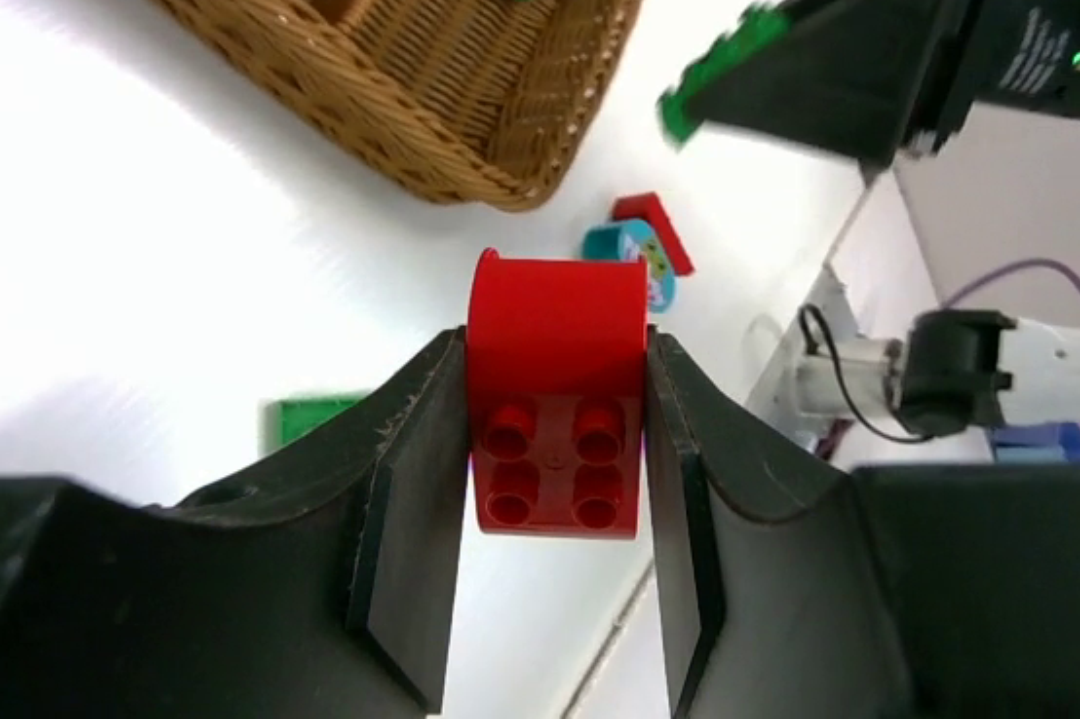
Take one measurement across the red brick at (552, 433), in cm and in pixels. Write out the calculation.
Actual span ≈ 5.3 cm
Edges: (548, 534), (559, 261)
Apparent span = √((559 − 548)² + (534 − 261)²) = 273 px
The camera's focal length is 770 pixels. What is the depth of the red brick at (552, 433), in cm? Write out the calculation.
Depth = focal length × actual span / apparent span = 770 × 5.3 / 273 = 14.9 cm
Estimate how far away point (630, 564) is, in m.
0.480
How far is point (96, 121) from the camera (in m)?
0.286
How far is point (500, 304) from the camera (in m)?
0.138
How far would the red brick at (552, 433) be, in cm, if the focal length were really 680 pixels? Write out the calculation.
Depth = focal length × actual span / apparent span = 680 × 5.3 / 273 = 13.2 cm
